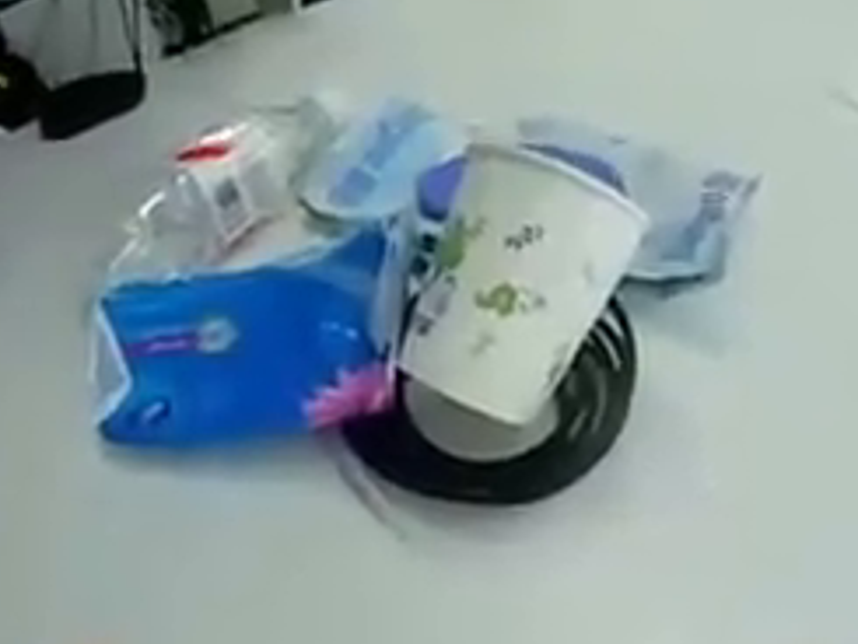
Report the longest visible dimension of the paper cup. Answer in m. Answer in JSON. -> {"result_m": 0.082}
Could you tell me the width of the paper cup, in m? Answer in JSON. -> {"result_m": 0.056}
